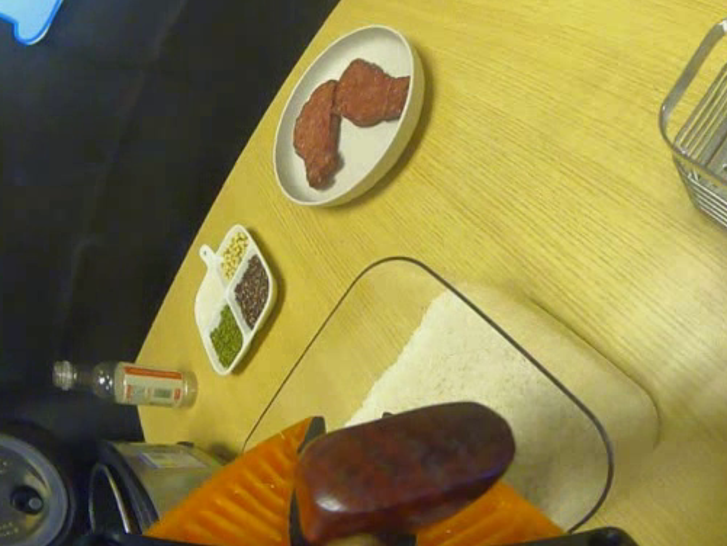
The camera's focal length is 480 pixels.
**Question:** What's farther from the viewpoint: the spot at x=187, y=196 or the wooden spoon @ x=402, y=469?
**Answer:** The spot at x=187, y=196

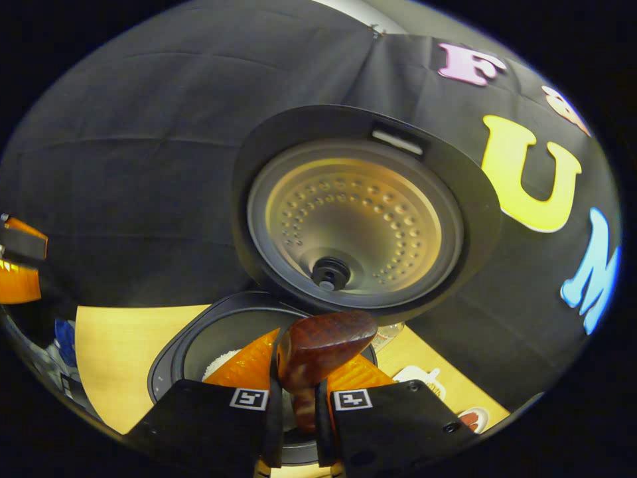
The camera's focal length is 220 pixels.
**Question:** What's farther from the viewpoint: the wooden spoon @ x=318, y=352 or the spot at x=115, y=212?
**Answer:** The spot at x=115, y=212

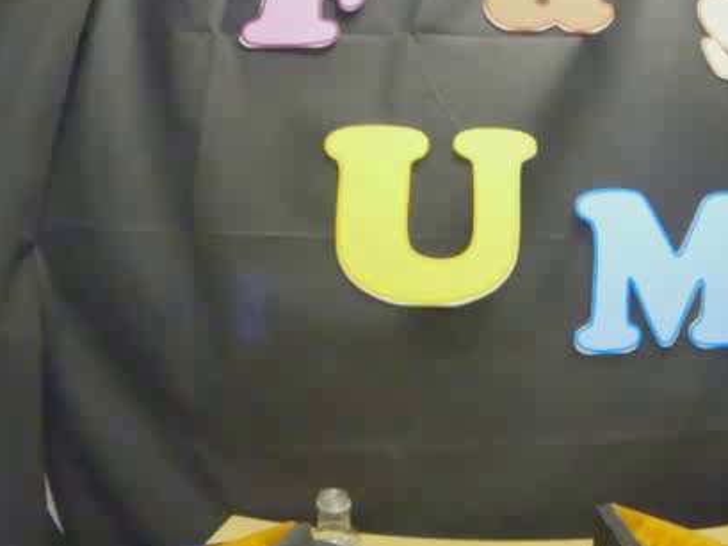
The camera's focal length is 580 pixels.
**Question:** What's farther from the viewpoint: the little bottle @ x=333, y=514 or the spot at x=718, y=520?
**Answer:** The spot at x=718, y=520

